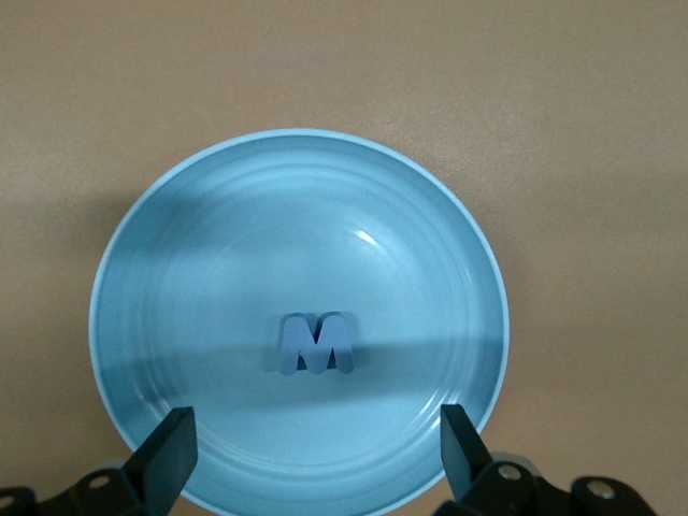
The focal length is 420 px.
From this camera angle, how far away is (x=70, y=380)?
0.221 metres

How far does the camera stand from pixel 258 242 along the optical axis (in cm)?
21.1

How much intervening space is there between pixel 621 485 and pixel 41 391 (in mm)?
260

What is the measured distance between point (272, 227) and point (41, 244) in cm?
11.9

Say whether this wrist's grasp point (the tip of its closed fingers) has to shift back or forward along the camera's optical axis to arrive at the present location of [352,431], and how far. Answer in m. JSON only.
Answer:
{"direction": "forward", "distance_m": 0.061}

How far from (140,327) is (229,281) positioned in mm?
49

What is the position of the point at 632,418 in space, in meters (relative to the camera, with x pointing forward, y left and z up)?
(0.236, -0.164, -0.091)

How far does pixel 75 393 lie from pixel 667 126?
0.343 metres

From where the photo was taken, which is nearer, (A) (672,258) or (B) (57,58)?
(B) (57,58)

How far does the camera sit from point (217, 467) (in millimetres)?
218

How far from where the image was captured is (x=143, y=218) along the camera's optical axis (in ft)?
0.619

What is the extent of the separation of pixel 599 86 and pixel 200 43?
201 millimetres

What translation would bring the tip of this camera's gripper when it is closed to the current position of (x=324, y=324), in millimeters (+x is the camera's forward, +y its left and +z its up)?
(46, 0, 27)

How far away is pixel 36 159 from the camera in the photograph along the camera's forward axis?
205mm

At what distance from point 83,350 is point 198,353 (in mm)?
62

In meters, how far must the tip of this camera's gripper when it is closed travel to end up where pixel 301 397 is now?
0.062

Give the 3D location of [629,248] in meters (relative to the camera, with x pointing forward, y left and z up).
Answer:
(0.222, -0.153, 0.006)

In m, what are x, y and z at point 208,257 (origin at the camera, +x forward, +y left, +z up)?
(0.210, 0.070, 0.001)

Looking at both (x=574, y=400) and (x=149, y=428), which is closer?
(x=149, y=428)

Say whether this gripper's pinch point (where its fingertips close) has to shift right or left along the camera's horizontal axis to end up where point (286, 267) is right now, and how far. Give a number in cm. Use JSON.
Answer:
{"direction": "left", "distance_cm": 2.0}

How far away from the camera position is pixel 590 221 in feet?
0.720

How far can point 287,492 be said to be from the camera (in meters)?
0.220

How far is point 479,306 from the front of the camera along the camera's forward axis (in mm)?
208

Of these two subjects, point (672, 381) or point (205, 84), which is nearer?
point (205, 84)

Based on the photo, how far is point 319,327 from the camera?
217 mm
